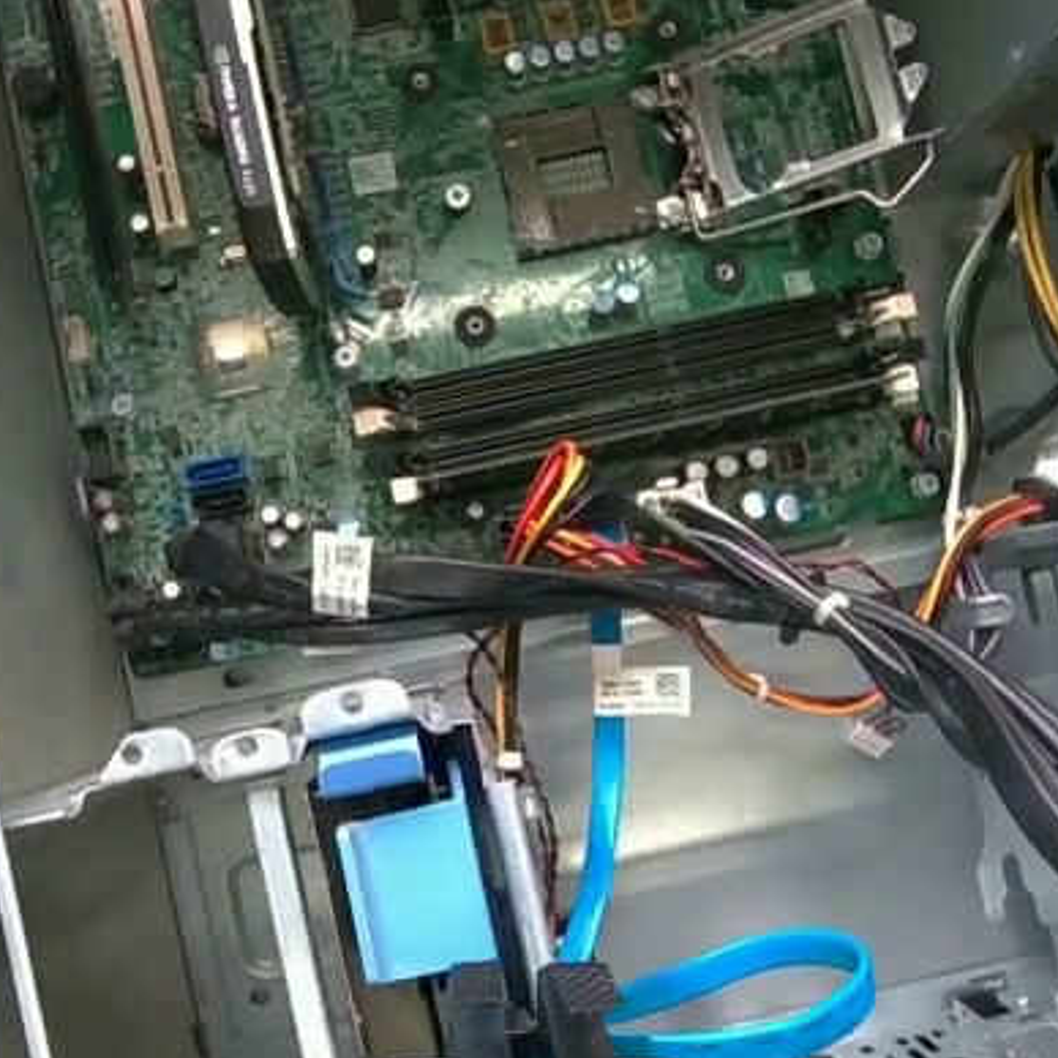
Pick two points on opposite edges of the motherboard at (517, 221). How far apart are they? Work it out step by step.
Physical size: about 24.9 cm
Opposite edges: (54, 309), (922, 145)
Apparent size = sqrt((922 - 54)^2 + (309 - 145)^2) = 883 px
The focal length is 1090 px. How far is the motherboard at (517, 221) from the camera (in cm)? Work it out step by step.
Distance from the camera = focal length * physical size / apparent size = 1090 * 24.9 / 883 = 30.7 cm
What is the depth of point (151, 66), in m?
0.305
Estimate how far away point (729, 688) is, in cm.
33.0
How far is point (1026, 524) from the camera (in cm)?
27.6
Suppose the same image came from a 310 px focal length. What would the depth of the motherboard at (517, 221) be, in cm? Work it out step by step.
Distance from the camera = focal length * physical size / apparent size = 310 * 24.9 / 883 = 8.7 cm
